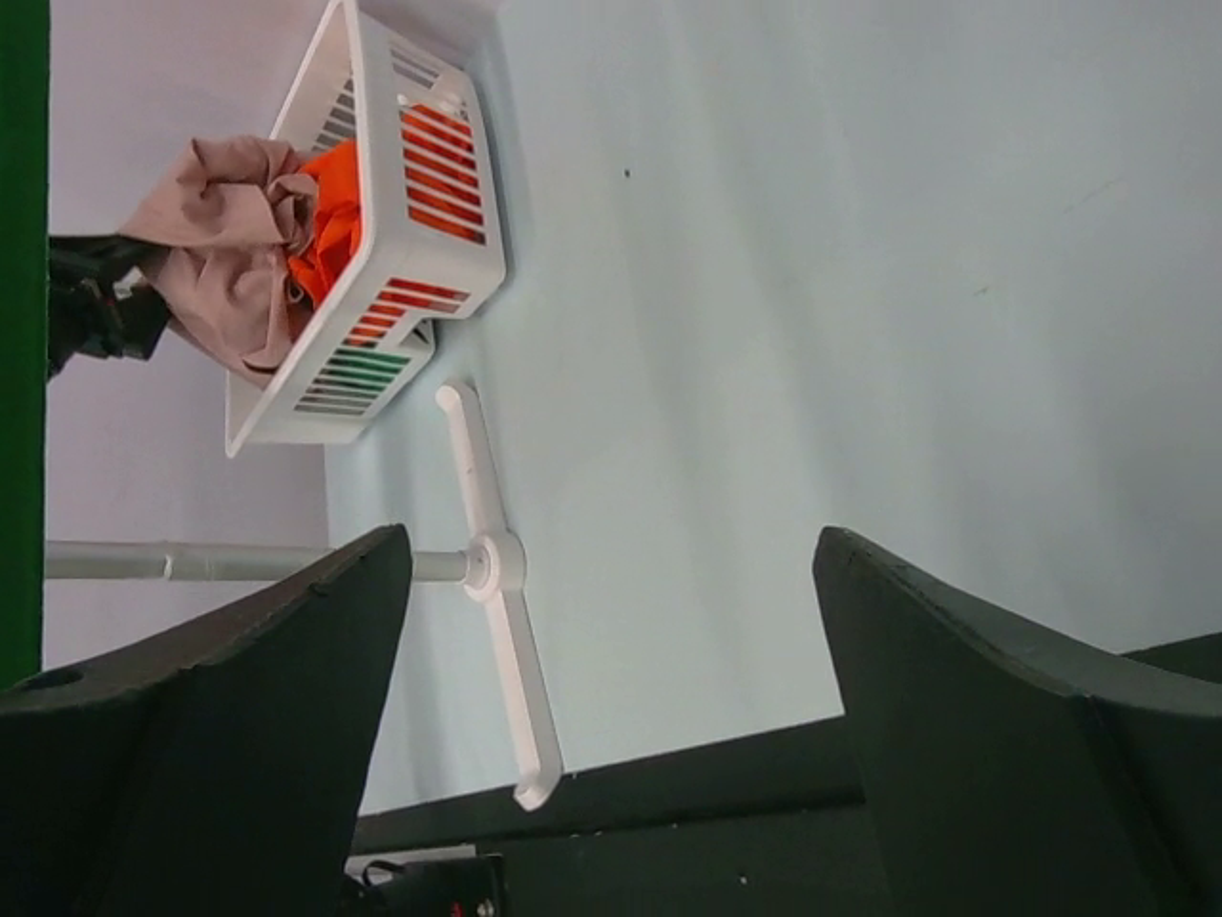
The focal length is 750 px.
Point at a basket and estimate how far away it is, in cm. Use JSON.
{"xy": [430, 258], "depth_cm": 59.8}
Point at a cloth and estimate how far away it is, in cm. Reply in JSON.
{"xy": [231, 211], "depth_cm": 65.1}
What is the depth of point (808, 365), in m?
0.412
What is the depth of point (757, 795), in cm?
42.0
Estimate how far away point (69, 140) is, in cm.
77.1
